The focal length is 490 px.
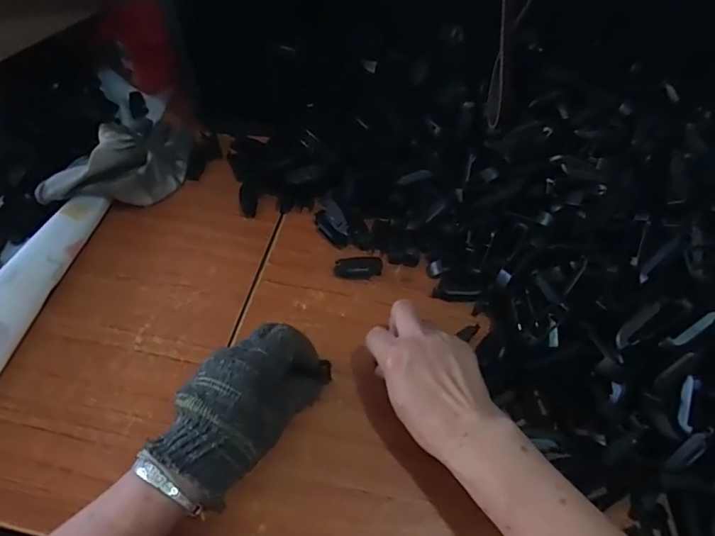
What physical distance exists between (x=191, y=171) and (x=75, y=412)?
0.972ft

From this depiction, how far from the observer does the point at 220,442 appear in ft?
1.174

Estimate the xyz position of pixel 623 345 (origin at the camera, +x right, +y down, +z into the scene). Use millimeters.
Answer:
(223, 65, 409)

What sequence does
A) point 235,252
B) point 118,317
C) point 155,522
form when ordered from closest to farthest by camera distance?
point 155,522 → point 118,317 → point 235,252

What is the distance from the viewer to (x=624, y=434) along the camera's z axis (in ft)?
1.316

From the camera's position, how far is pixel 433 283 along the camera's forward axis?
0.516m

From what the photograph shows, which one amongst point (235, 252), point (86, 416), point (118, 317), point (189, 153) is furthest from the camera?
point (189, 153)

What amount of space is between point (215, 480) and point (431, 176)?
388mm

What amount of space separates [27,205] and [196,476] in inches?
15.03

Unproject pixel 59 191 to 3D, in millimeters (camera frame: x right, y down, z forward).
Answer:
(-317, -81, 519)

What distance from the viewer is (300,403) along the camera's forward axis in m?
0.423

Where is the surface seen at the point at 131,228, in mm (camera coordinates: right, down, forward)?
(-252, -44, 544)

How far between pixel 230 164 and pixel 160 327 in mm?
224

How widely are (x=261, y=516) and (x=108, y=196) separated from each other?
374mm

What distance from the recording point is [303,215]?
0.563 meters

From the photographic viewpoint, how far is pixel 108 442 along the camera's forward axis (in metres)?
0.422

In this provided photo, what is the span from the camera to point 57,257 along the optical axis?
49.7 centimetres

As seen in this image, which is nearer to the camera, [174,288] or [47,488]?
[47,488]

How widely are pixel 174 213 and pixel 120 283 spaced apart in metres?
0.104

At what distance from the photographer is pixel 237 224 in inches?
21.84

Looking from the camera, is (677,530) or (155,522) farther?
(677,530)

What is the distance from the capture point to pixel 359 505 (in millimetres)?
394
